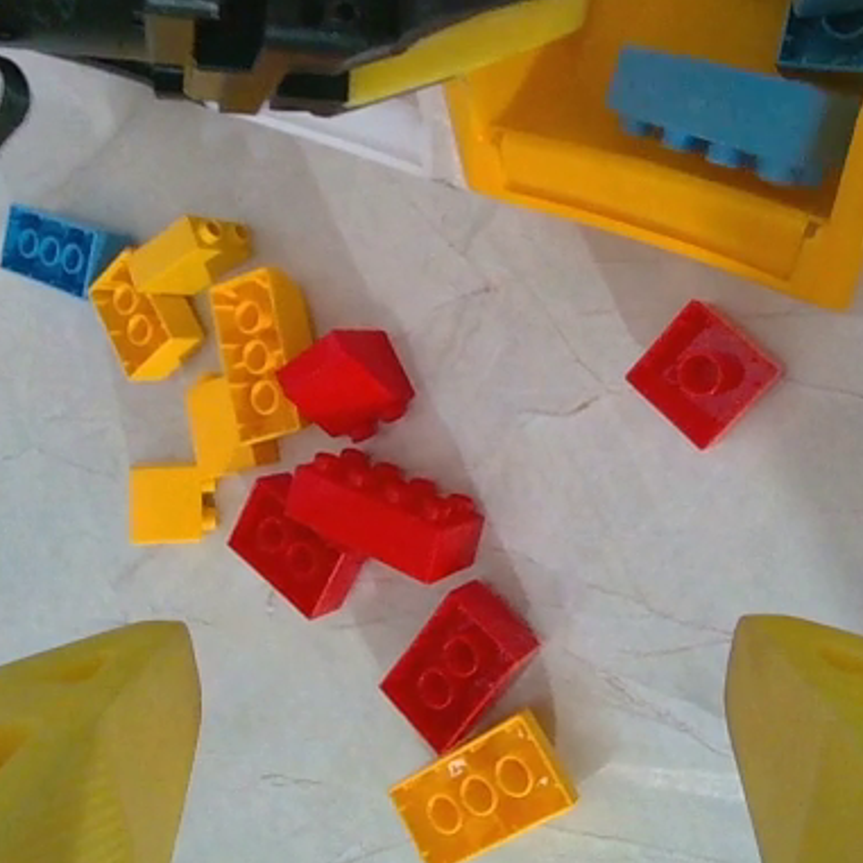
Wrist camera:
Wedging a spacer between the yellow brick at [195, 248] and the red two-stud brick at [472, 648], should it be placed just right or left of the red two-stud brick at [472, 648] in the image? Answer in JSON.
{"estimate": "left"}
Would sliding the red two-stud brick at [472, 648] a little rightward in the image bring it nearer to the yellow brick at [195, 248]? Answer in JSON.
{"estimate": "no"}
